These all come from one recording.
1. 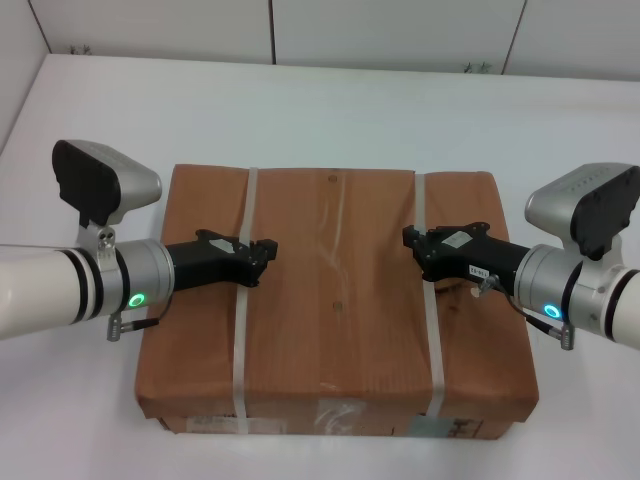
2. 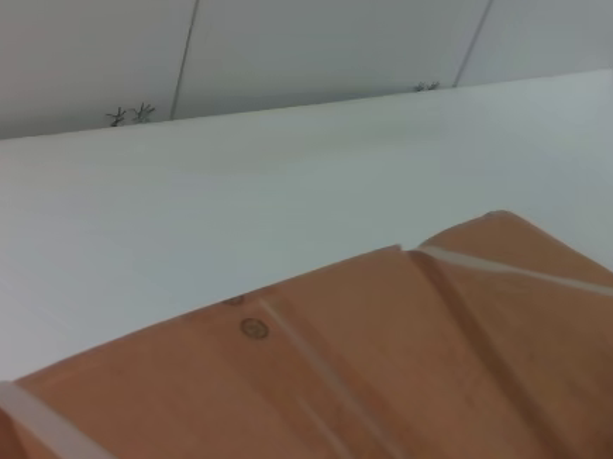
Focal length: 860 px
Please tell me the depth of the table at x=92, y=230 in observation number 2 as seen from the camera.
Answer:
0.577 m
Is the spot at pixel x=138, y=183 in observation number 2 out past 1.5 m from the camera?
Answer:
no
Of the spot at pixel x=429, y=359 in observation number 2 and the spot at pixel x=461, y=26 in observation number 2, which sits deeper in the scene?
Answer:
the spot at pixel x=461, y=26 in observation number 2
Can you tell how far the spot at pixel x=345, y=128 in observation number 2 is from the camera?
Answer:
0.827 m
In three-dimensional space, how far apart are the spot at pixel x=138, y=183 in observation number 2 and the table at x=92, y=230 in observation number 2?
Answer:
0.079 m
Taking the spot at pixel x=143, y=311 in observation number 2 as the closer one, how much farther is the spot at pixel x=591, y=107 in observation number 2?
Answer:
0.533 m
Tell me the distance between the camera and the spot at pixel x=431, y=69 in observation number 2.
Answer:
0.955 m
